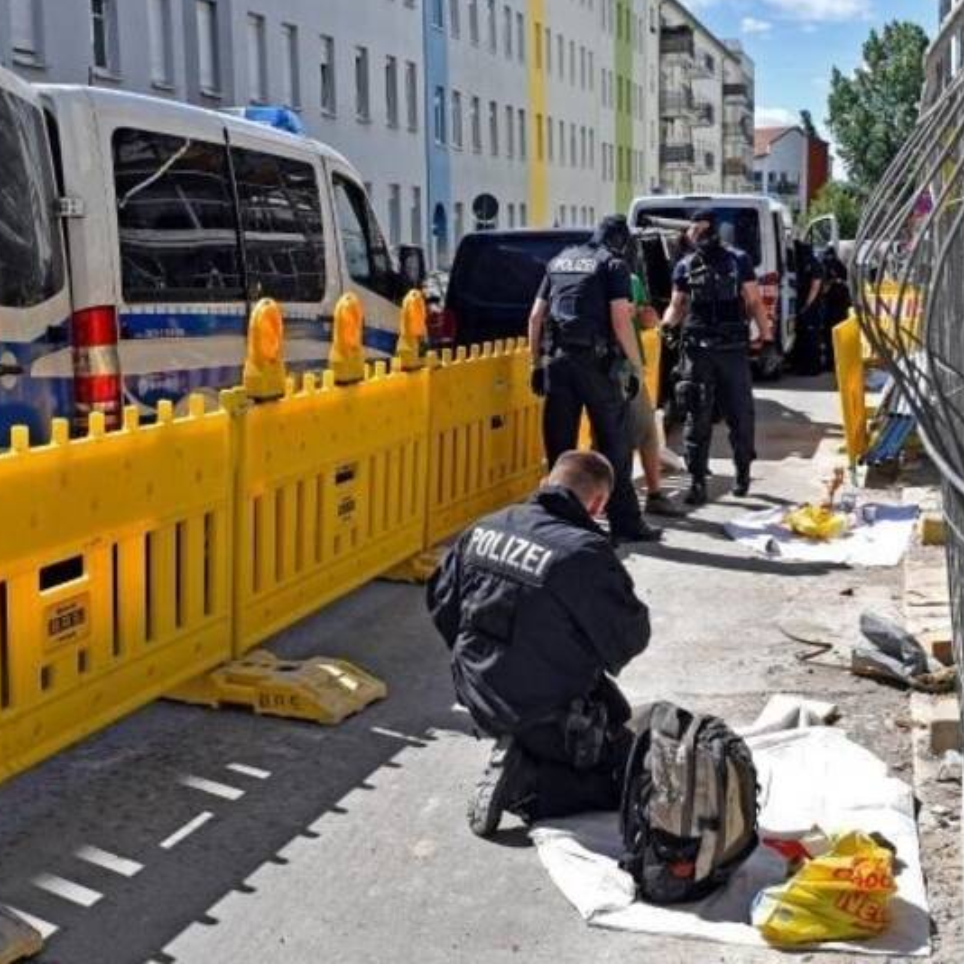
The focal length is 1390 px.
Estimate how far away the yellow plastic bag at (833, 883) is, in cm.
351.6
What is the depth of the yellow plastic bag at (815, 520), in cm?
814.8
